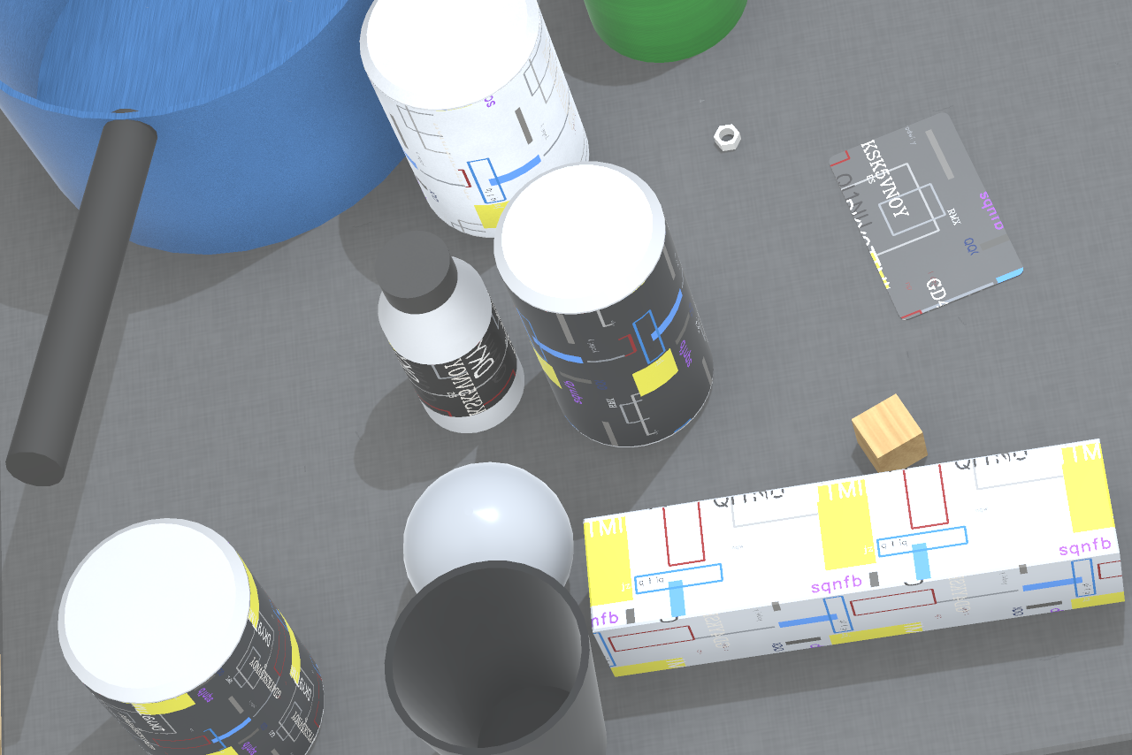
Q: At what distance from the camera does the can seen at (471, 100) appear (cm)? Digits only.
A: 120.1
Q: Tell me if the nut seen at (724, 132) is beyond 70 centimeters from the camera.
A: yes
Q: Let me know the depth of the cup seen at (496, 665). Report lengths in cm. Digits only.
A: 117.4
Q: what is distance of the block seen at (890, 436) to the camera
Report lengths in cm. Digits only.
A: 119.2
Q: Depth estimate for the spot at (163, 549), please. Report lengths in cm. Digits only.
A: 113.2
